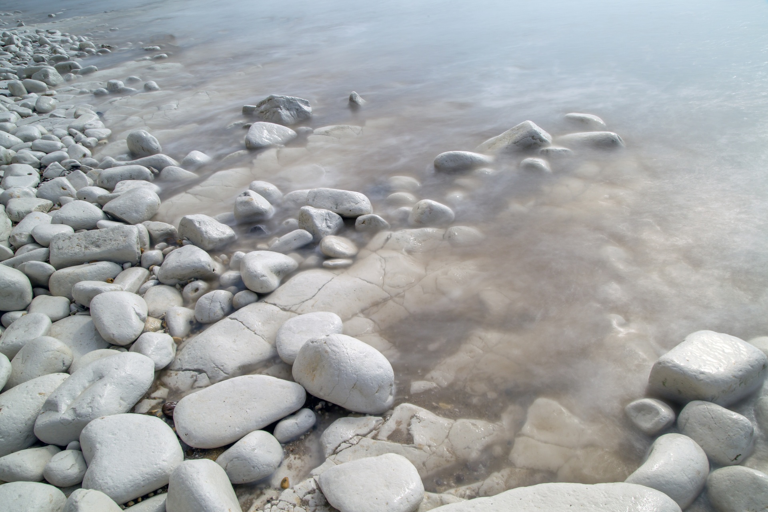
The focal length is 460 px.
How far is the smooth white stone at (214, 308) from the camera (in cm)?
307.4
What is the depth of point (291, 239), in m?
3.654
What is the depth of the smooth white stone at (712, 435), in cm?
203.3
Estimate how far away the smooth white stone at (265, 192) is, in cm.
444.9
